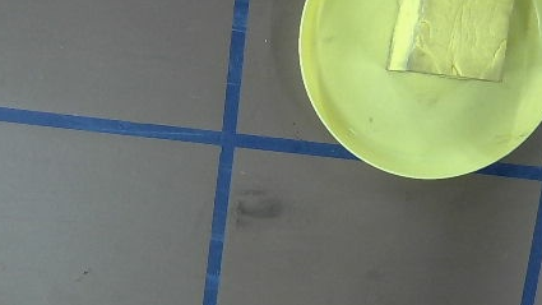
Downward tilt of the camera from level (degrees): 82 degrees
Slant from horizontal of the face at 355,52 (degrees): 1 degree
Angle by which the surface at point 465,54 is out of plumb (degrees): 89 degrees
